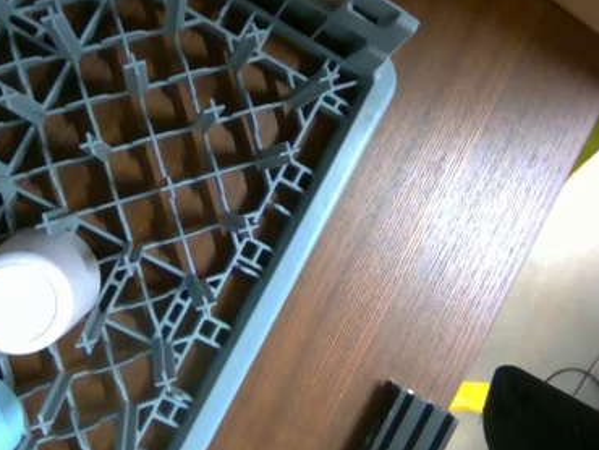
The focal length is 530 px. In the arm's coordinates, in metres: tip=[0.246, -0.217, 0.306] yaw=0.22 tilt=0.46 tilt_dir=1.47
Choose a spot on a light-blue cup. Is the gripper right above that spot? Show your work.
Light-blue cup: at (4, 433)
Going straight down, the gripper lands at: (171, 247)
Gap right in the picture ≈ -0.109 m
Gap up in the picture ≈ -0.114 m
Picture right, in the arm's axes = (cos(yaw), sin(yaw)) = (cos(0.22), sin(0.22)) = (0.976, 0.218)
Picture up, in the arm's axes = (-sin(yaw), cos(yaw)) = (-0.218, 0.976)
Move = gap right × picture right + gap up × picture up = -0.109 × (0.976, 0.218) + (-0.114) × (-0.218, 0.976) = (-0.082, -0.135) m
Target = tip + move = (0.246, -0.217) + (-0.082, -0.135) = (0.164, -0.352) m
Distance to move = √((-0.082)² + (-0.135)²) = 0.158 m
Lined up (within 0.02 m)? 0.158 ≥ 0.02, so no
